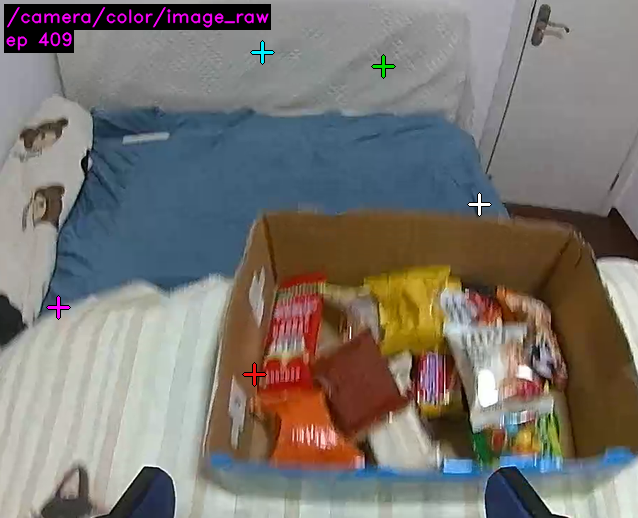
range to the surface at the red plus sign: 386 mm
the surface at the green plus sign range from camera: 1727 mm
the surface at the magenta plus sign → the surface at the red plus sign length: 764 mm
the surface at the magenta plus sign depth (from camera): 902 mm
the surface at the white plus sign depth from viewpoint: 1478 mm
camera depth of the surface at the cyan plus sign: 1592 mm
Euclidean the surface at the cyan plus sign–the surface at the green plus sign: 506 mm
